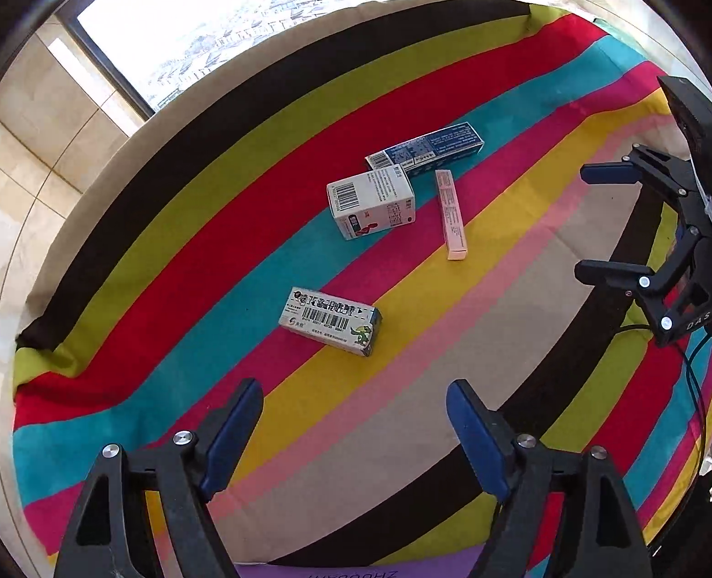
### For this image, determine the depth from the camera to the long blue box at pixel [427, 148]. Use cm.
approximately 24.4 cm

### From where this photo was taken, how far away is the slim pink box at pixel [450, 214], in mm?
approximately 224 mm

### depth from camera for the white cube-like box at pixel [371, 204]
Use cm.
approximately 21.3 cm

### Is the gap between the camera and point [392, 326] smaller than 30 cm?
yep

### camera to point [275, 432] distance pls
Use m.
approximately 0.199 m

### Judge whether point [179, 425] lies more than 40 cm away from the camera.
nope

